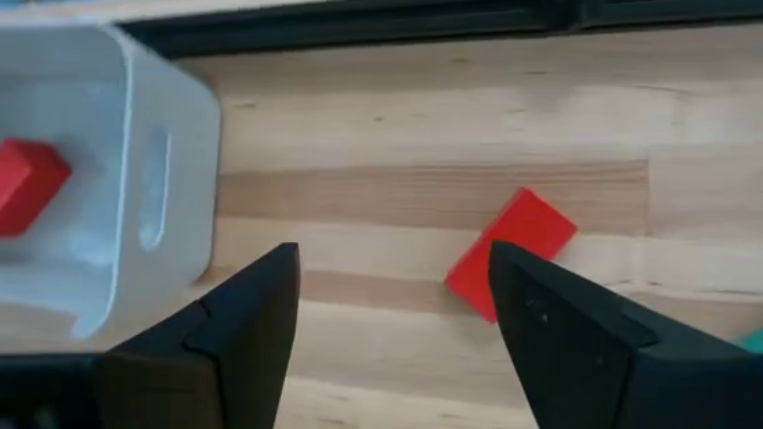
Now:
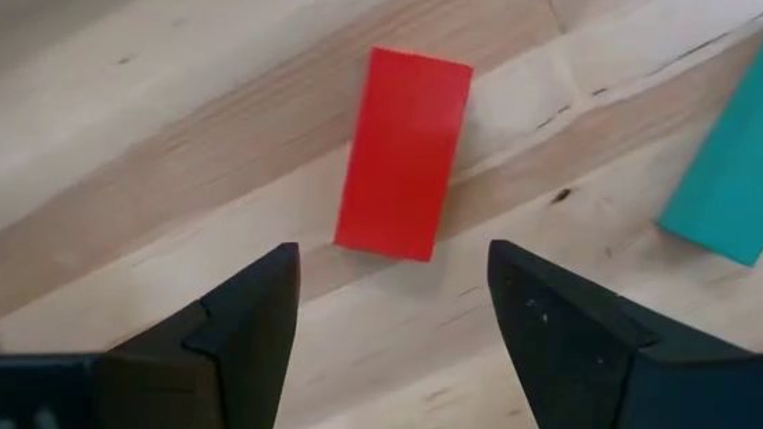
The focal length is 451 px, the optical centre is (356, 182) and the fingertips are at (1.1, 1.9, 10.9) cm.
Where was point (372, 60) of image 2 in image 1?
[518, 193]
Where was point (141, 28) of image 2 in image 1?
[398, 108]
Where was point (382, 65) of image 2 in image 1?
[523, 199]
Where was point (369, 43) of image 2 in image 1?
[521, 182]
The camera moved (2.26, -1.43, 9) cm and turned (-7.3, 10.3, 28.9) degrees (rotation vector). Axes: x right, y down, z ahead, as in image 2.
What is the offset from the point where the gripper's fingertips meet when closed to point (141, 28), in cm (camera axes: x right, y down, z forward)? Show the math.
Same point in image 1: (398, 108)
Lens distortion: small
Without the rotation = (398, 108) rotated by (7.3, -10.3, -28.9) degrees = (263, 58)
Shift in x = 263 - 141 = 122 px
Pixels from centre = 263 - 356 = -93 px
Depth = (focal length * move right - pixels from centre * move ahead) / shift = (451 * 2.26 - (-93) * 9) / 122 = (1019.26 - (-837)) / 122 = 1856.26 / 122 = 15.2 cm
Right of the camera = (x - centre x) * depth / focal length = (141 - 356) * 15.2 / 451 = -7.2 cm
Down from the camera = (y - centre y) * depth / focal length = (28 - 182) * 15.2 / 451 = -5.2 cm
From the fingertips = (right, down, depth) - fingertips = (-7.2, -5.2, 15.2) - (1.1, 1.9, 10.9) = (-8.3, -7.1, 4.3) cm
Between the fingers? no
